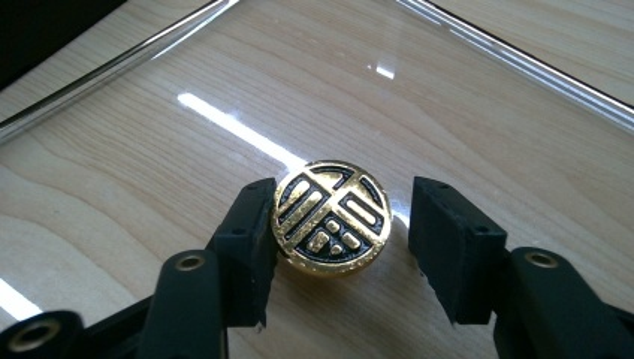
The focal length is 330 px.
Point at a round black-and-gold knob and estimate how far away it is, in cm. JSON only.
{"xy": [331, 220], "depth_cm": 9.0}
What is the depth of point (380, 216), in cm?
9.0
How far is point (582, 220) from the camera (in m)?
0.12
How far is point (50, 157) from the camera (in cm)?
12.9
